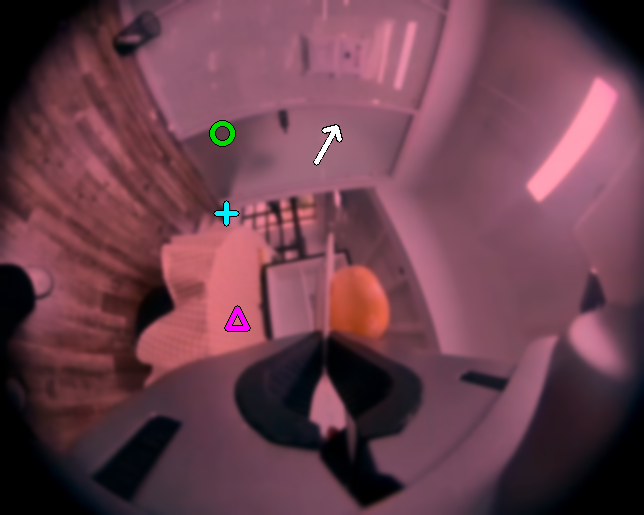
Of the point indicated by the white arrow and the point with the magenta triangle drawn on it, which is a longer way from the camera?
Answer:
The point indicated by the white arrow.
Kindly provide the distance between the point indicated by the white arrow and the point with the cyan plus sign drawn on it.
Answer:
1.68 meters.
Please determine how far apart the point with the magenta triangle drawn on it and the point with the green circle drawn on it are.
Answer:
1.58 meters.
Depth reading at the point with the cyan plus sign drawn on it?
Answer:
1.80 meters.
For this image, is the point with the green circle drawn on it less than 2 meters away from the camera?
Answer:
Yes.
